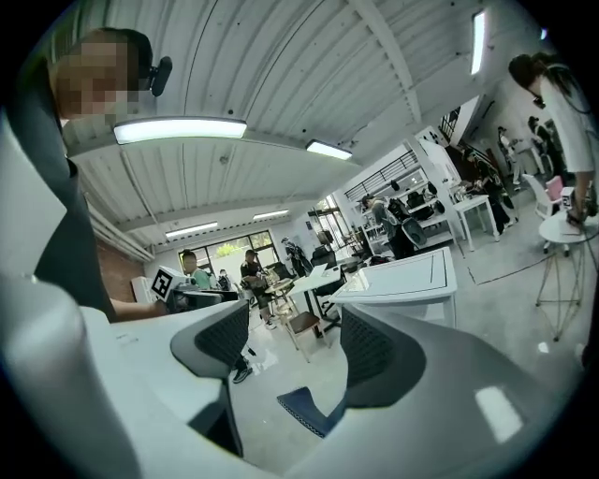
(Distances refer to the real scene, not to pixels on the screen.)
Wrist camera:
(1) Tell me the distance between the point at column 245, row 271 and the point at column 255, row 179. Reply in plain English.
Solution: About 1.90 m apart.
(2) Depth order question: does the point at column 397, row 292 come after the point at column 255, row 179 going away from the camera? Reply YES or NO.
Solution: NO.
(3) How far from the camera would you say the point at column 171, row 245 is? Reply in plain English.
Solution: Approximately 3.62 m.
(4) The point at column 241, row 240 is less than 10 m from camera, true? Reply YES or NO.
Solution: YES.
